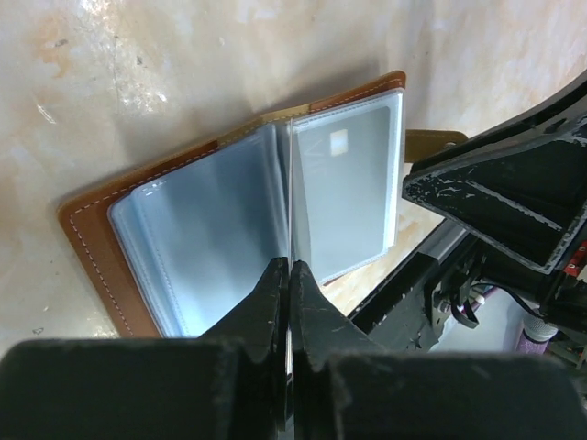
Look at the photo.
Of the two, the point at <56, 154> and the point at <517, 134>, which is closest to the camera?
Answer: point at <56, 154>
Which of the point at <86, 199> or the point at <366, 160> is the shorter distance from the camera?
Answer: point at <86, 199>
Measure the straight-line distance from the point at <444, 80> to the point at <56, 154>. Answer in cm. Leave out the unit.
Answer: 22.1
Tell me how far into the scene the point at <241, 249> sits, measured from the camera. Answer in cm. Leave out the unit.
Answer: 16.5
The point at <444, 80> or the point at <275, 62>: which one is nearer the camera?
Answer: point at <275, 62>
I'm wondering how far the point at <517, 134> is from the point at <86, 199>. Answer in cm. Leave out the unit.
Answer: 17.8
